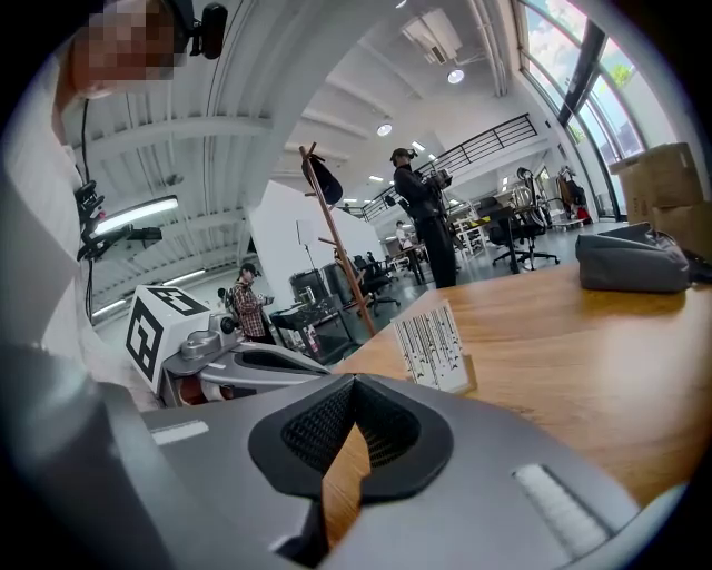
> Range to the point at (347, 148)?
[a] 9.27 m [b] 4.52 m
[b]
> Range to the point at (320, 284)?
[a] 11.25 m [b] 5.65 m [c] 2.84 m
[c]
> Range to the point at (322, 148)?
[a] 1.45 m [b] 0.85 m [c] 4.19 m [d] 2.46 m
[c]
